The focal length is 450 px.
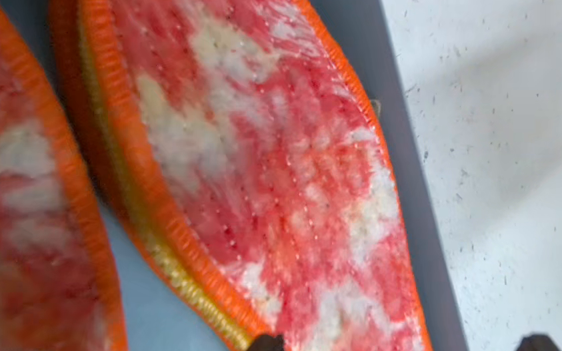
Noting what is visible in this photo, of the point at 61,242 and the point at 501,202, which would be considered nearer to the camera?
the point at 61,242

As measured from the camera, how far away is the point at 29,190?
10.9 cm

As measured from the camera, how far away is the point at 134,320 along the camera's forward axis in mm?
155

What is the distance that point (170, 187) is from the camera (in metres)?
0.123

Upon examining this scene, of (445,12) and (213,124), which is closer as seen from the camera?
(213,124)

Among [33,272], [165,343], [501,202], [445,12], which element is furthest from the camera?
[501,202]

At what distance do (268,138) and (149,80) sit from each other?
3.5 centimetres

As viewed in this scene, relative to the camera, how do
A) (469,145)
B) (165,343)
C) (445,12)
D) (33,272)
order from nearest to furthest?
(33,272) < (165,343) < (445,12) < (469,145)

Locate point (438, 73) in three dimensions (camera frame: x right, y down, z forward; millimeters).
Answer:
(82, -49, 218)

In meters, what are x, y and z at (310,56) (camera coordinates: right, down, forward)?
(0.010, -0.035, 0.141)

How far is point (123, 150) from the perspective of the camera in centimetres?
11.8

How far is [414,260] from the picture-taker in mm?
178

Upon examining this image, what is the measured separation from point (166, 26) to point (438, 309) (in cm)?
14.0

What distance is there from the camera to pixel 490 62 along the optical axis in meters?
0.244

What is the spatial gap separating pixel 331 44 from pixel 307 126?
2.7 centimetres

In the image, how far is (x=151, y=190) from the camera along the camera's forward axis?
12.0 centimetres

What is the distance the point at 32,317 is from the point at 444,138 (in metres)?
0.180

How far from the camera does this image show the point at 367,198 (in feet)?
0.514

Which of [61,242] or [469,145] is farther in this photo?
[469,145]

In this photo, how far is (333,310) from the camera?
15.6 centimetres

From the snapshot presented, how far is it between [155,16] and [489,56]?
20.0 cm

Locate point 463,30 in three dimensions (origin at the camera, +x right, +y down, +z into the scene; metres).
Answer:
(0.101, -0.075, 0.226)

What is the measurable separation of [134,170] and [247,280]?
41 mm
